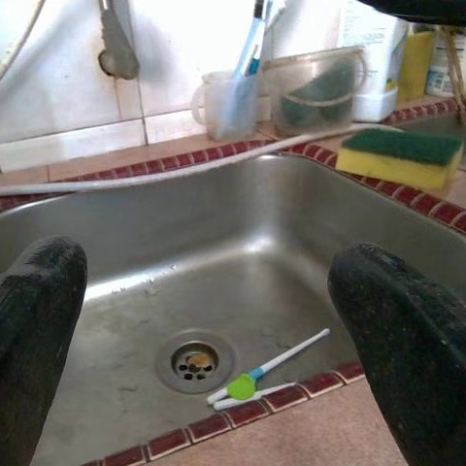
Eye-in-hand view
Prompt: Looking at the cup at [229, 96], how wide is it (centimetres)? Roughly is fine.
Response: 9 centimetres.

